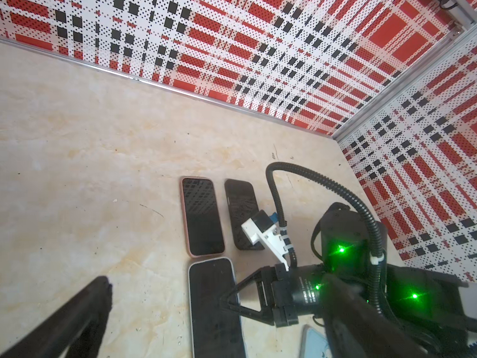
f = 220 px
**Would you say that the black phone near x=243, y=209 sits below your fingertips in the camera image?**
No.

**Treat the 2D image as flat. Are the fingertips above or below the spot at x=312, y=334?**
Above.

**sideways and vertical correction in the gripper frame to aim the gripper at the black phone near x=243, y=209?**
Right by 2.6 inches / down by 7.8 inches.

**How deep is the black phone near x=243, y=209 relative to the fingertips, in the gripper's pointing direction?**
12.4 inches.

